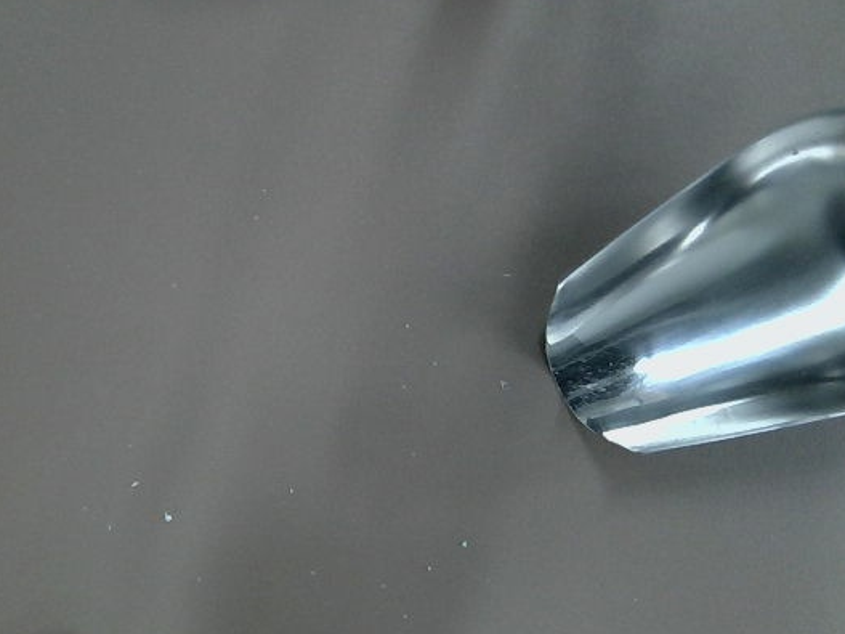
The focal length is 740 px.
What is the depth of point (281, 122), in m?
0.31
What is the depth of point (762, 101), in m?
0.29
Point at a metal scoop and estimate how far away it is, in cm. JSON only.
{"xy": [730, 317], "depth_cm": 26.4}
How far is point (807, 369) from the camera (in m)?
0.26
